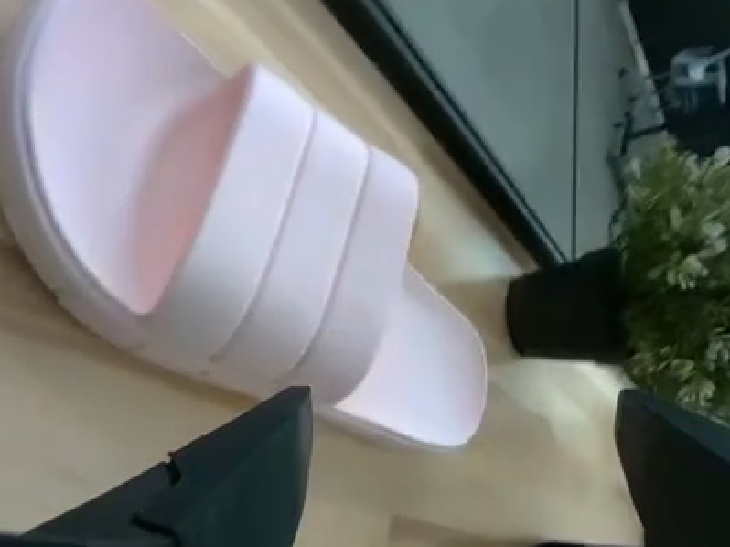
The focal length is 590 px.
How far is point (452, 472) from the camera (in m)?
0.299
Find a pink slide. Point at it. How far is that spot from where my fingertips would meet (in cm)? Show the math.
Where the fingertips would meet: pixel (468, 413), depth ≈ 11.0 cm
Pink slide: pixel (211, 214), depth ≈ 15.7 cm
Forward = object depth - fingertip depth = 15.7 - 11.0 = 4.7 cm
Right of the fingertips ≈ -6.4 cm
Down from the fingertips ≈ -4.4 cm
Straight-line distance = √(forward² + right² + down²) = √(4.7² + (-6.4)² + (-4.4)²) = 9.1 cm
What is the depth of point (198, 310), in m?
0.162
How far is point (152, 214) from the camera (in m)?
0.160
